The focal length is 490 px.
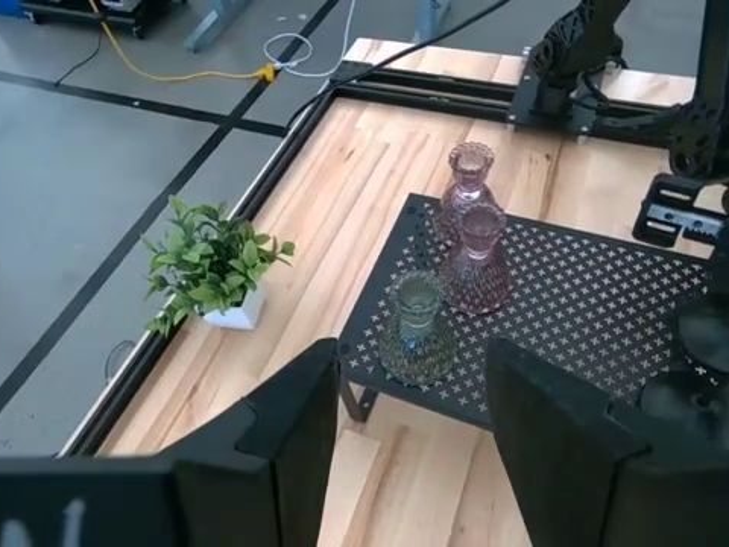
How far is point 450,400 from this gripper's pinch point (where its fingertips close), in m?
0.304

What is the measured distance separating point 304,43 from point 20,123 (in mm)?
1472

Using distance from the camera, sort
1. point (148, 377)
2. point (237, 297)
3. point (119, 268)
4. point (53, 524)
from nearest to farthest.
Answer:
1. point (53, 524)
2. point (237, 297)
3. point (148, 377)
4. point (119, 268)

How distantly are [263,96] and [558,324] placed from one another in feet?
7.295

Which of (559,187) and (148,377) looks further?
(559,187)

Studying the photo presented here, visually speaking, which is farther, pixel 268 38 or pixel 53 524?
pixel 268 38

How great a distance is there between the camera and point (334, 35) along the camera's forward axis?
2.608 meters

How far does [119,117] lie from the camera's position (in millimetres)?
2375

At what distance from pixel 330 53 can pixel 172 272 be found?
2.279 m

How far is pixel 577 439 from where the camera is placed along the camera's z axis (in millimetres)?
67

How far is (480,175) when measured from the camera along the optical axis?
420 millimetres

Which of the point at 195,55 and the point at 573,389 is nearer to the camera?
the point at 573,389

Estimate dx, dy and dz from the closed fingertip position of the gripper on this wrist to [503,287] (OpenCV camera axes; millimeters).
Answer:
(111, -7, 322)

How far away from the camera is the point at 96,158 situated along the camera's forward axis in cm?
221.8

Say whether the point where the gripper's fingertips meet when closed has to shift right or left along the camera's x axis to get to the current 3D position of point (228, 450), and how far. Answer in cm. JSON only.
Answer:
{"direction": "left", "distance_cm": 2.8}

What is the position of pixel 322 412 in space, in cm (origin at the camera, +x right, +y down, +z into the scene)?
(-0.7, 2.4, 8.4)

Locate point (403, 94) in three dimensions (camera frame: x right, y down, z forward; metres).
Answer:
(0.066, -0.302, 0.833)

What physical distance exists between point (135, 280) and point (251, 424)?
6.234 feet

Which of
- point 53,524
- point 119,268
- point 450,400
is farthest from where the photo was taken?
point 119,268

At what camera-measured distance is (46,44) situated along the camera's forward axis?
284.5 cm

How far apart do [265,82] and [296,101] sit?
23.9 cm

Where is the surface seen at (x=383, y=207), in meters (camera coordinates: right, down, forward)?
(0.027, -0.095, 0.709)

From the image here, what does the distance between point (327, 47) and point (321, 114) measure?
75.85 inches

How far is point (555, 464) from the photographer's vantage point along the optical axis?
7.4cm

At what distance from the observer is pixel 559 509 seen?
0.240ft

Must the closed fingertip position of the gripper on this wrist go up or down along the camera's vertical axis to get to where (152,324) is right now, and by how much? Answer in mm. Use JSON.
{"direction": "down", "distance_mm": 34}

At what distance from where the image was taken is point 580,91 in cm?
75.6
